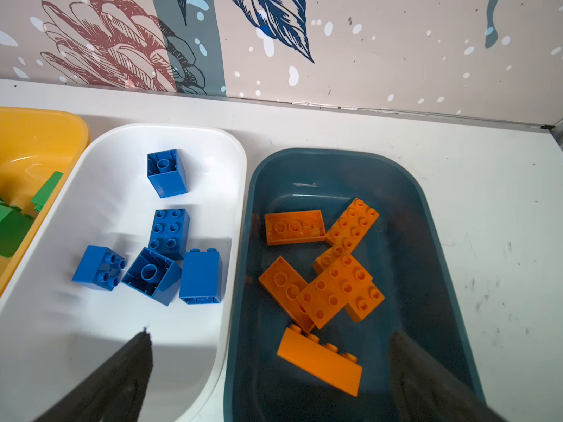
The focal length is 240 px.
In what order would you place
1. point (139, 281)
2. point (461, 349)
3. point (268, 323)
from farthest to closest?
point (268, 323)
point (139, 281)
point (461, 349)

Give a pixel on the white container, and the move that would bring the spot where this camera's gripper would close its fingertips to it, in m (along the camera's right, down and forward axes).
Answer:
[43, 311], offset (-0.189, 0.027, 0.090)

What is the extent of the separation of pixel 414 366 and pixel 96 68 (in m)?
0.541

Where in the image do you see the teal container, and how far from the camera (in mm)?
(419, 205), 226 mm

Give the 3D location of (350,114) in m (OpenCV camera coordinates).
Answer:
(0.109, -0.142, 0.376)

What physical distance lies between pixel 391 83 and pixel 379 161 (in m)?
0.208

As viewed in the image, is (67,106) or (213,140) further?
(67,106)

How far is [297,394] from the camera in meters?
0.201

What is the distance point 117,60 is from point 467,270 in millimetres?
562

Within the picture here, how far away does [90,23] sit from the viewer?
33.2 cm

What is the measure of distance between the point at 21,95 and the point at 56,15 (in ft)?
0.417

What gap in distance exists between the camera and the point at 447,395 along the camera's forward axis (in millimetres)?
66

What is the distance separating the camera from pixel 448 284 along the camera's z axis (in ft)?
0.620

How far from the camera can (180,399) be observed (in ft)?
0.622

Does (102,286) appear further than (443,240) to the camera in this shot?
No

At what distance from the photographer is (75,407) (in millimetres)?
59

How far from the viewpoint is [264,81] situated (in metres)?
0.386

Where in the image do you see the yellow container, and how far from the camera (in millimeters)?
(6, 120), 252 millimeters

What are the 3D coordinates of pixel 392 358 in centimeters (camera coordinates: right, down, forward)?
(4.2, 5.3, 9.3)

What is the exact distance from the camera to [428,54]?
34.4 centimetres
